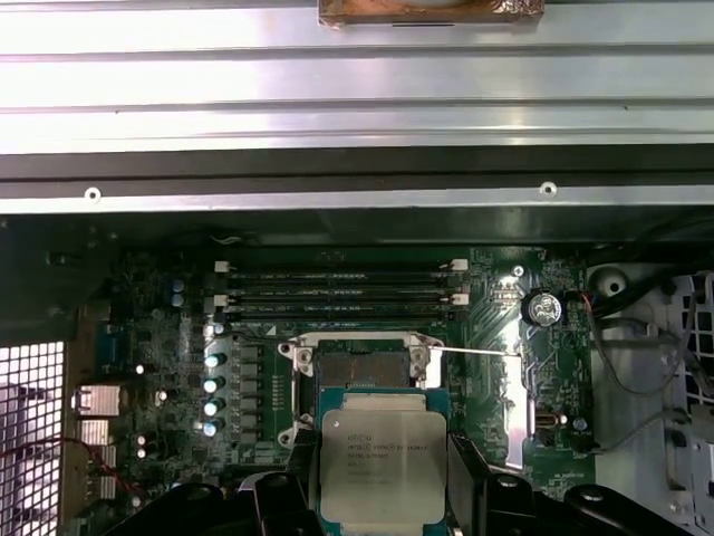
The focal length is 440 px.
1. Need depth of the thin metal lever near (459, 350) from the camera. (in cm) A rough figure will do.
27
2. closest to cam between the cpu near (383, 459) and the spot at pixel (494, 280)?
cpu near (383, 459)
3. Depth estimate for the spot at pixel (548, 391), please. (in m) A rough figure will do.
0.27
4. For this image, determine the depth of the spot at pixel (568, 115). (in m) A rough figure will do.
0.30
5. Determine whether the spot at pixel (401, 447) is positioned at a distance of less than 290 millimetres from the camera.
yes
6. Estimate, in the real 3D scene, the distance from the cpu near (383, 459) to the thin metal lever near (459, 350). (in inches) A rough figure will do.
5
